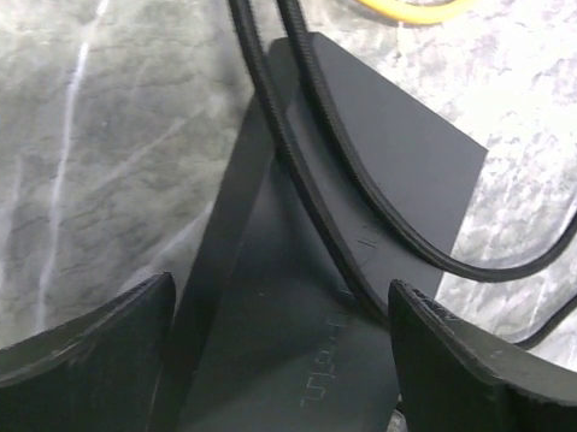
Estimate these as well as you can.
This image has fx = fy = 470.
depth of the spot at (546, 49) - 9.8 inches
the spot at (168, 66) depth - 5.7 inches
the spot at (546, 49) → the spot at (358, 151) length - 6.3 inches
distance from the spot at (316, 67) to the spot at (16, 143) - 3.4 inches
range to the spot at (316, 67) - 5.5 inches
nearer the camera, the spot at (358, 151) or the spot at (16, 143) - the spot at (16, 143)
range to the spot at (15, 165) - 5.0 inches
